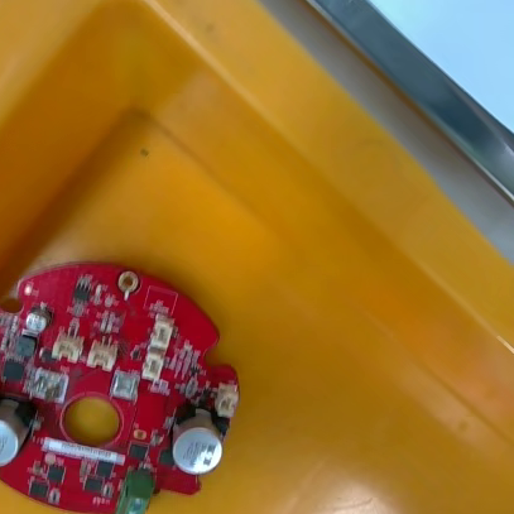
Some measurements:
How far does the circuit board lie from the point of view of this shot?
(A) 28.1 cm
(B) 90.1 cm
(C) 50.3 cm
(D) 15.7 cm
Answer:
D
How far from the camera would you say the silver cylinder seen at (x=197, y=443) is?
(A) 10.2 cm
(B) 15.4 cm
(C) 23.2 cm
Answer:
B
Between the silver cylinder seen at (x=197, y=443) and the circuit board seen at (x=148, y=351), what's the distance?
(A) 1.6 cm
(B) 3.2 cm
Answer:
B
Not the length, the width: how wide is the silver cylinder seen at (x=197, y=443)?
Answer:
1.5 cm
